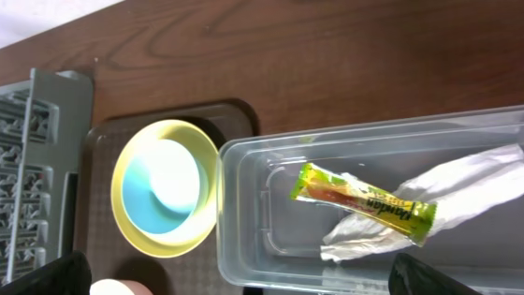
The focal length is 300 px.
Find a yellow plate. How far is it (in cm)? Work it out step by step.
Pixel: (175, 130)
Endpoints: (161, 257), (165, 120)
Apparent span = sqrt((165 - 161)**2 + (257 - 120)**2) = 137 px
Real span ~ 18.6 cm
Distance = focal length * real span / apparent span = 300 * 18.6 / 137 = 40.7 cm
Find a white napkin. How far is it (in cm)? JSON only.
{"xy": [480, 181], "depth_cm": 26.8}
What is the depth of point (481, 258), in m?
0.278
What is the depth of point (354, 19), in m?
0.359
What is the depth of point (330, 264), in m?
0.317
